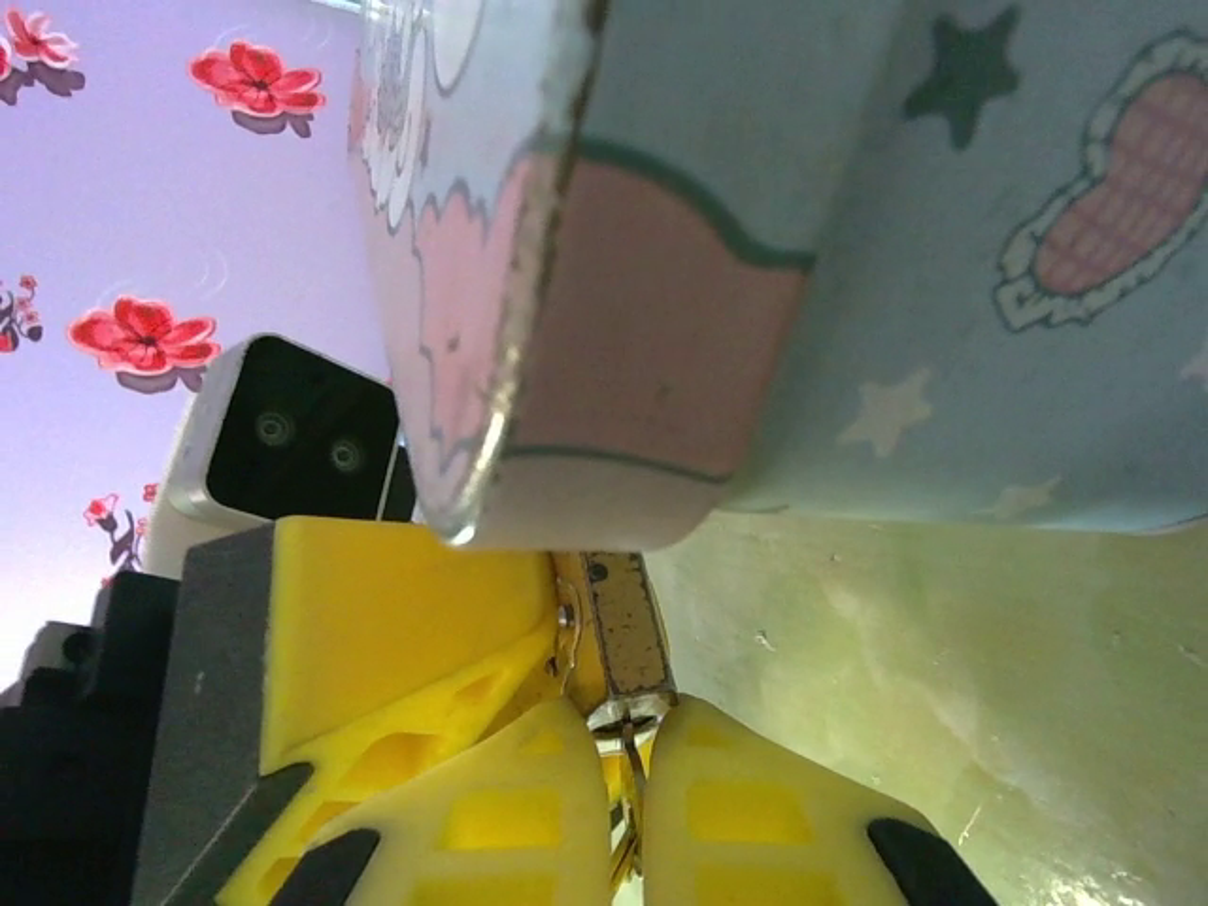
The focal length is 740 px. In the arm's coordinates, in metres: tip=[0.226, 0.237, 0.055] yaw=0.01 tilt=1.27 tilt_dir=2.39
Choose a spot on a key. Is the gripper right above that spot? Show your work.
Key: pixel (621, 714)
Spot straight below the gripper: (622, 742)
Gap right in the image ≈ 0.009 m
Gap up in the image ≈ 0.004 m
Image right, in the arm's axes = (cos(yaw), sin(yaw)) = (cos(0.01), sin(0.01)) = (1.000, 0.010)
Image up, in the arm's axes = (-sin(yaw), cos(yaw)) = (-0.010, 1.000)
Move = gap right × image right + gap up × image up = 0.009 × (1.000, 0.010) + 0.004 × (-0.010, 1.000) = (0.009, 0.004) m
Goal = tip + move = (0.226, 0.237) + (0.009, 0.004) = (0.235, 0.241) m
Length of the move = √(0.009² + 0.004²) = 0.010 m
Lined up (within 0.02 m)? 0.010 < 0.02, so yes
